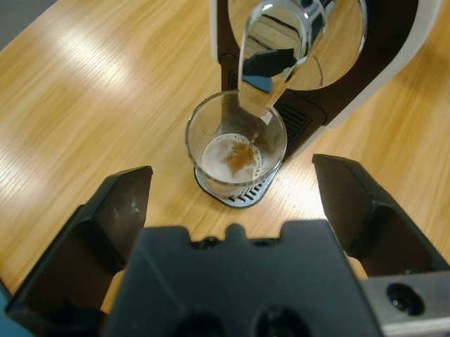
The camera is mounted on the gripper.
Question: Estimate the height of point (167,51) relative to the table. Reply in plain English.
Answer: Measured up from the table, point (167,51) is at 0.0 inches.

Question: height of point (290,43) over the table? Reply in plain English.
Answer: Relative to the table, the height of point (290,43) is 6.9 inches.

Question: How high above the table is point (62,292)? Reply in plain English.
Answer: Measured up from the table, point (62,292) is at 6.7 inches.

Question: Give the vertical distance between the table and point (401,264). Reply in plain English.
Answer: Point (401,264) is 6.8 inches above the table.

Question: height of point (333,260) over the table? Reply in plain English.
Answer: Measured up from the table, point (333,260) is at 7.5 inches.

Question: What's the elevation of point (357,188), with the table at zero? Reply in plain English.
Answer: Point (357,188) is 6.4 inches above the table.

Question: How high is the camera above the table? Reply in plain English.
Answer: The lens's height over the table is 9.5 inches.

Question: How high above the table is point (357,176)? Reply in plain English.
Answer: Measured up from the table, point (357,176) is at 6.3 inches.

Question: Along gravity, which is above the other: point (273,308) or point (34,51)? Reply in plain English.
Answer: Of point (273,308) and point (34,51), point (273,308) is higher.

